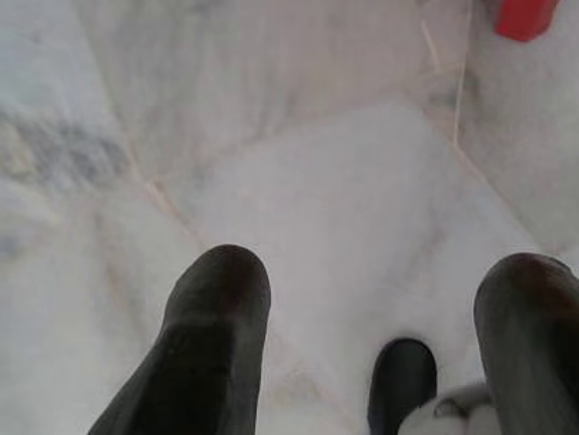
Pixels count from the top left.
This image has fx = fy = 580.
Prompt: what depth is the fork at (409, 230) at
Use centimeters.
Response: No fork visible.

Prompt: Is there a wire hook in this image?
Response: Nope.

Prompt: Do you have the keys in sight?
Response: Nope.

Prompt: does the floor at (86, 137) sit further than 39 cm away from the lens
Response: Yep.

